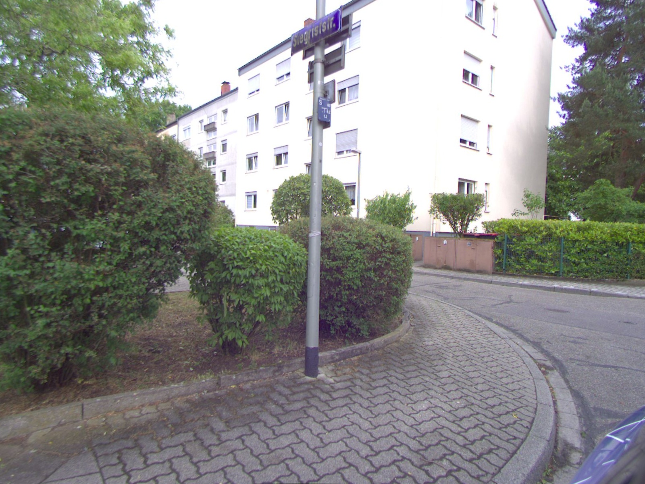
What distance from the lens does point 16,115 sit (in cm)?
218

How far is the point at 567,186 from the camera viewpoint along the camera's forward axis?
39341mm

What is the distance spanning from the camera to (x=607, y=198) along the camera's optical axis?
16.0 metres

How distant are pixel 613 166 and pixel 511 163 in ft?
14.0

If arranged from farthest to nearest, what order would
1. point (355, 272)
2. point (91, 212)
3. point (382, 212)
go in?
point (382, 212), point (355, 272), point (91, 212)

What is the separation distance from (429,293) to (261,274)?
247 inches

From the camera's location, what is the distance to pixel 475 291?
9796mm

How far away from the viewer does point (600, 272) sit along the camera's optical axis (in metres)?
12.0

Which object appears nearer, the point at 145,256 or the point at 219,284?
the point at 145,256

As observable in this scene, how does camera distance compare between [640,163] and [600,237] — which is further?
[640,163]

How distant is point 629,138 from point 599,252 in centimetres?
873

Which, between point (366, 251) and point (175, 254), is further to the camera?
point (366, 251)

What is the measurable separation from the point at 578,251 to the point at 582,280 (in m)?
0.94

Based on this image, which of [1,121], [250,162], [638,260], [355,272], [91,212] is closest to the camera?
[1,121]

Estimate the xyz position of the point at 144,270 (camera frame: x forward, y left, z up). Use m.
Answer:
(2.65, 1.21, -0.19)

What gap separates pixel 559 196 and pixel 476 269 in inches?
1251

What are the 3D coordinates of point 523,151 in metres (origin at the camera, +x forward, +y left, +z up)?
(22.45, -10.88, 4.72)

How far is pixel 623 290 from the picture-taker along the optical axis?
10716mm

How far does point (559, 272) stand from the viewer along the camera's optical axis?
1230 centimetres

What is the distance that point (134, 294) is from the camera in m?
7.17

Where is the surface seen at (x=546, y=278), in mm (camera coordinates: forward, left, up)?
(11974, -6418, -1016)

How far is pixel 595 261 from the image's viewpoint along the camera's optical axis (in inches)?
498

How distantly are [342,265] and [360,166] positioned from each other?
514 inches
